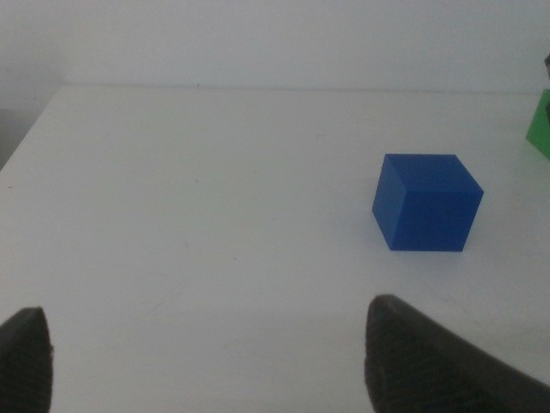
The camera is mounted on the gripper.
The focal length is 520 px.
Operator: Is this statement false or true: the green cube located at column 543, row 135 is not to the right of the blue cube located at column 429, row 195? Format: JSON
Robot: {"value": "false"}
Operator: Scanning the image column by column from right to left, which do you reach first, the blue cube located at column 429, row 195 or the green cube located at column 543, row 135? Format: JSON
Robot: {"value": "the green cube"}
